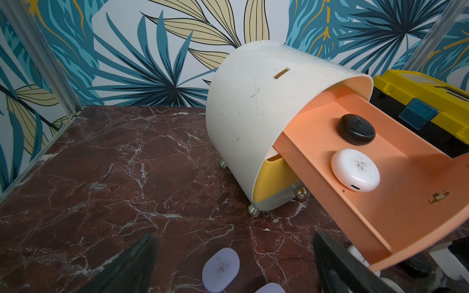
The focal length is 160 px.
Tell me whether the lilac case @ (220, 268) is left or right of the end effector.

For the lilac case @ (220, 268), it's left.

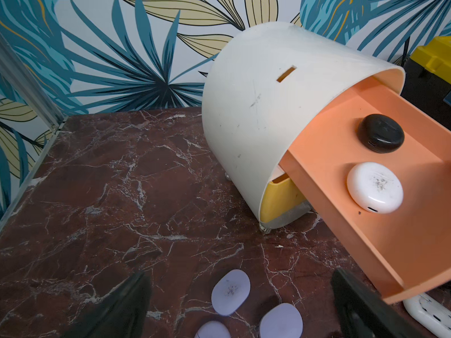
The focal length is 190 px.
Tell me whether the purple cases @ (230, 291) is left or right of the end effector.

For the purple cases @ (230, 291), it's left.

